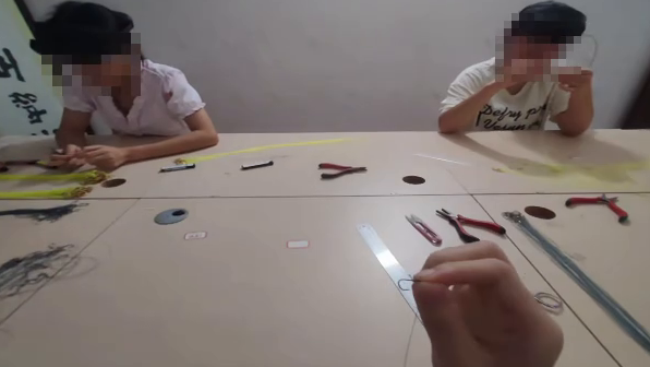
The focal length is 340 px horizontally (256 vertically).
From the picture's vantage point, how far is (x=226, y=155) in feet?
3.320

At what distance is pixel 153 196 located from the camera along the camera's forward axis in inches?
30.92

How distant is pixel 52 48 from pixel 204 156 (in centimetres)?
50.2

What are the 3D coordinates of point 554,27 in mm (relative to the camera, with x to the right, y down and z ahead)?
(658, -595, 930)

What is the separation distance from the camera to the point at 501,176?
82.2 centimetres

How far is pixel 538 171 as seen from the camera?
0.852 m

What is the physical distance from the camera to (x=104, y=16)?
0.850m

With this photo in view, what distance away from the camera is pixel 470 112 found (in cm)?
109.9

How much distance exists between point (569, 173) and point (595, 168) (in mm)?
90

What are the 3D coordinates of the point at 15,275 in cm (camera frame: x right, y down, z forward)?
(-47.9, 18.6, 55.9)

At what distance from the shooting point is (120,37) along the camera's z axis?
885mm

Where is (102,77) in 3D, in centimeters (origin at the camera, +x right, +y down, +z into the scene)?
(-60.8, -38.5, 91.9)

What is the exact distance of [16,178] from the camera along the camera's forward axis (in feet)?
3.060

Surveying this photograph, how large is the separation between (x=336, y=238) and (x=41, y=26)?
964 millimetres

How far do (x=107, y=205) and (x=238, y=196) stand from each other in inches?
11.02

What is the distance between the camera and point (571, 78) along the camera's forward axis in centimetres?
87.5
